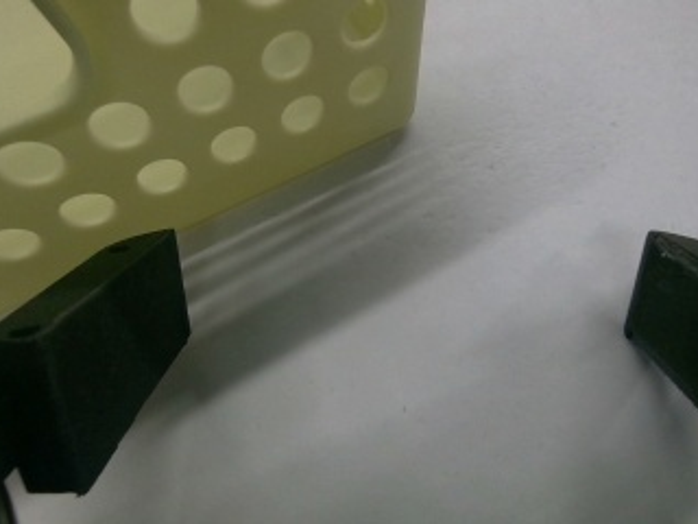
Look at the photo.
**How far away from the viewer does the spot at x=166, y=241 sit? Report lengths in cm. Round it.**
It's 8 cm away.

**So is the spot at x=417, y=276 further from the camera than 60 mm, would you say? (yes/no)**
Yes

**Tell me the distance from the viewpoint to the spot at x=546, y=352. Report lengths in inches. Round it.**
It's 4 in away.

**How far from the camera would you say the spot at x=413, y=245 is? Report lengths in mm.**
Depth: 107 mm.

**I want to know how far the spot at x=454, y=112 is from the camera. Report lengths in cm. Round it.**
About 12 cm from the camera.

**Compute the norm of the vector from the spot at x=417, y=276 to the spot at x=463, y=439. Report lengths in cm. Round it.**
Looks like 3 cm.

